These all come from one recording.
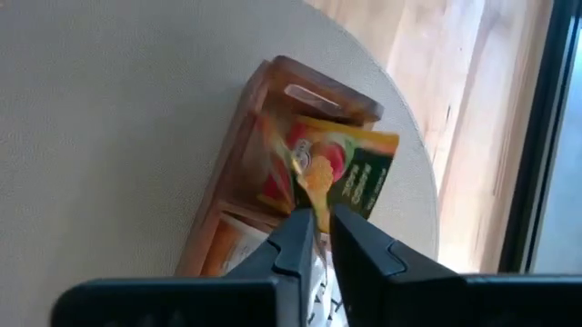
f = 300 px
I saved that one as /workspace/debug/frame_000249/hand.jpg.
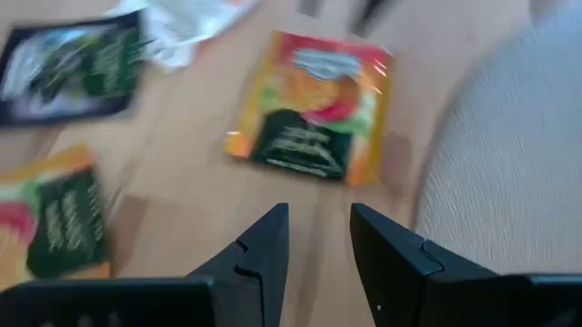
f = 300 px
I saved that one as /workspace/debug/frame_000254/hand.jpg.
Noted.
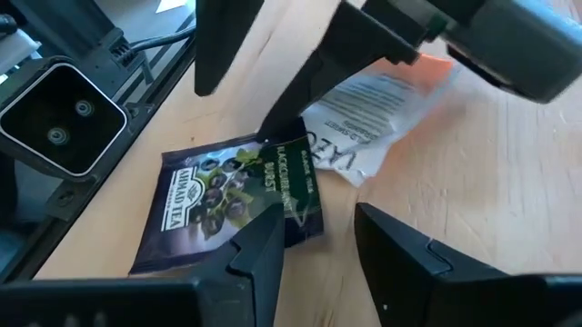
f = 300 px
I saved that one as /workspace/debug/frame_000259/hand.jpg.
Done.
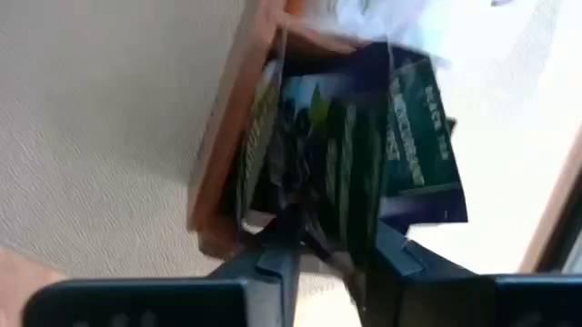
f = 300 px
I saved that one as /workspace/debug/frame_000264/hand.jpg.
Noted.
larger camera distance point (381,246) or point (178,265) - Point (178,265)
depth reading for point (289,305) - 0.070 m
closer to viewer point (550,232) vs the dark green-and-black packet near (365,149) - The dark green-and-black packet near (365,149)
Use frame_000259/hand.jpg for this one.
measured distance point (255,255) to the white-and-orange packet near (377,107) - 0.096 m
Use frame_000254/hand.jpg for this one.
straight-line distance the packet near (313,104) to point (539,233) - 0.106 m
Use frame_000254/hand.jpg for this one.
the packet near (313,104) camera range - 0.137 m
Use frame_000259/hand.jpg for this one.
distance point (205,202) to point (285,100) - 0.057 m
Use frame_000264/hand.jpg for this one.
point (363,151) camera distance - 0.077 m
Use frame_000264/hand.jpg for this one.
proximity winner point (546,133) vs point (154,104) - Point (154,104)
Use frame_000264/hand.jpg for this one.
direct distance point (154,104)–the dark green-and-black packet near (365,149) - 0.103 m
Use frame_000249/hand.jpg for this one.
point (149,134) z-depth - 0.185 m
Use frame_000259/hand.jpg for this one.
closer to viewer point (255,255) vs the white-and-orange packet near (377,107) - Point (255,255)
